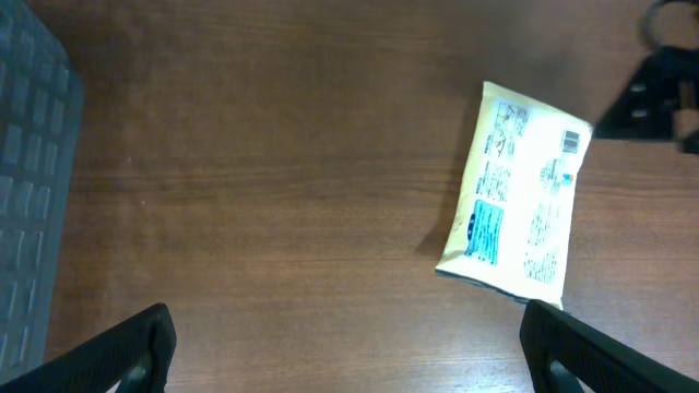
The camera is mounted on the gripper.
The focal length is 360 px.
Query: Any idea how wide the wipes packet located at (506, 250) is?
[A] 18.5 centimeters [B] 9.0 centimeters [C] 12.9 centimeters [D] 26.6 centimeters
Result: C
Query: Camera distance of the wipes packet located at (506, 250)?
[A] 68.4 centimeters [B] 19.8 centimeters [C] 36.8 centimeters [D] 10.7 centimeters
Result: C
